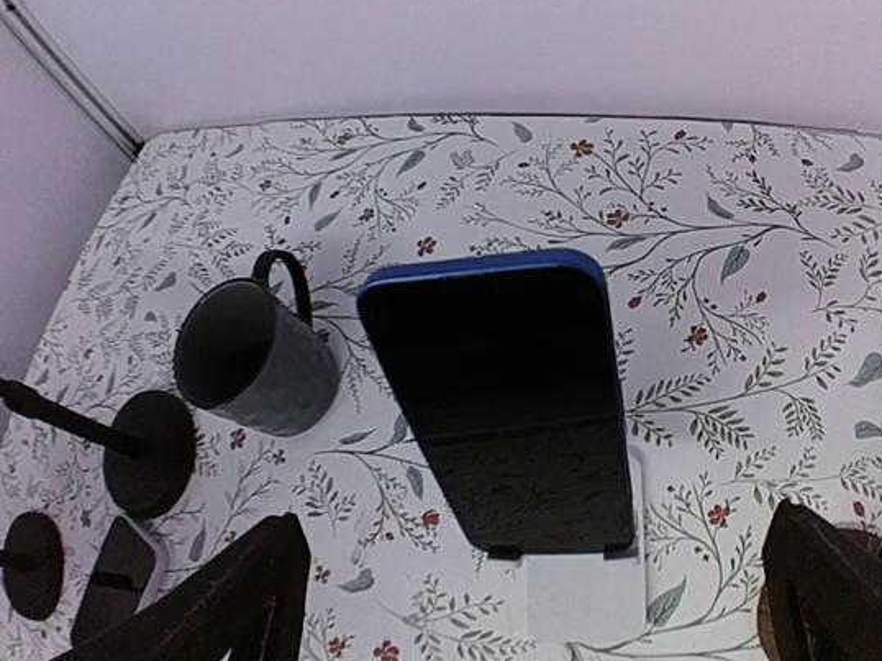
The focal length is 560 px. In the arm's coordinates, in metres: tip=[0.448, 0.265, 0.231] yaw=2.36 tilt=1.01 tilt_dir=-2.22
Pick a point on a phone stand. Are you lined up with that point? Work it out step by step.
Phone stand: pixel (584, 596)
Spot straight below the gripper: (604, 561)
Gap right in the image: about -0.020 m
Gap up in the image: about -0.018 m
Image right, in the arm's axes = (cos(yaw), sin(yaw)) = (cos(2.36), sin(2.36)) = (-0.710, 0.704)
Image up, in the arm's axes = (-sin(yaw), cos(yaw)) = (-0.704, -0.710)
Move = gap right * image right + gap up * image up = -0.020 * (-0.710, 0.704) + (-0.018) * (-0.704, -0.710) = (0.027, -0.001) m
New position = tip + move = (0.448, 0.265) + (0.027, -0.001) = (0.475, 0.264) m
Length of the move = sqrt(0.027^2 + (-0.001)^2) = 0.027 m
Lined up (within 0.02 m)? 0.027 >= 0.02, so no
